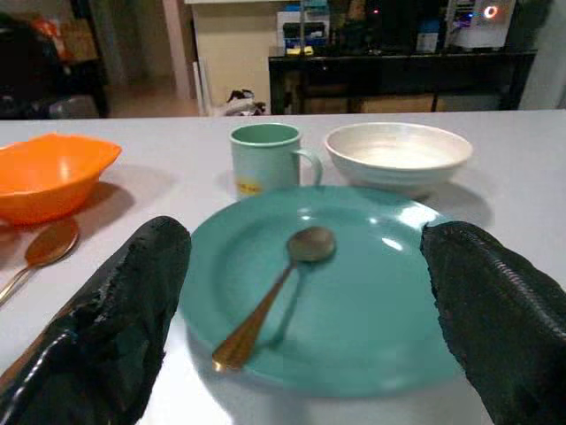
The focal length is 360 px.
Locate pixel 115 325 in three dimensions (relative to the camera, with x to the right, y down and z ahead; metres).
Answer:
(-0.029, 0.020, 0.062)

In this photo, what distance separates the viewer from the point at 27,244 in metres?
0.338

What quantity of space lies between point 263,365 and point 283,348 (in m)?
0.025

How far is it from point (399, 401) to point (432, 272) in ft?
0.421

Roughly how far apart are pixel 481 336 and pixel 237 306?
191mm

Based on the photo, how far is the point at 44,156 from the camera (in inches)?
17.68

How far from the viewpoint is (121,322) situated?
6.3 centimetres

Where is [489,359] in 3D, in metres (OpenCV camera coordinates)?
(0.042, 0.030, 0.072)

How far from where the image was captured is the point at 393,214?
0.321m

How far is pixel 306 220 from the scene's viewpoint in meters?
0.335

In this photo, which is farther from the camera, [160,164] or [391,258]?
[160,164]

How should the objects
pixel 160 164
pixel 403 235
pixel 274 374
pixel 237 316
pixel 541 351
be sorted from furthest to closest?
1. pixel 160 164
2. pixel 403 235
3. pixel 237 316
4. pixel 274 374
5. pixel 541 351

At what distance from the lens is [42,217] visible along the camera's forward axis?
36.4 cm

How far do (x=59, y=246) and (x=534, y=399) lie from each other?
36.7cm

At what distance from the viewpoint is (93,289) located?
0.207ft

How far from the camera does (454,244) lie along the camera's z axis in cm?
8.4

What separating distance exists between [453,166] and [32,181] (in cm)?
46.7

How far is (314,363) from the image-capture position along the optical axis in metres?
0.208

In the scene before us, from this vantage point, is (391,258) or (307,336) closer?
(307,336)

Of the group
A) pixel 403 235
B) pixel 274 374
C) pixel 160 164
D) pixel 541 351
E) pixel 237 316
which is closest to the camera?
pixel 541 351

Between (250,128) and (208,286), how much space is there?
21.5cm

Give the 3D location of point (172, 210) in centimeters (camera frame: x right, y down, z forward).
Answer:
(-11.9, 0.2, 39.0)

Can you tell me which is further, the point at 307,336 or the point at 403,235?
the point at 403,235
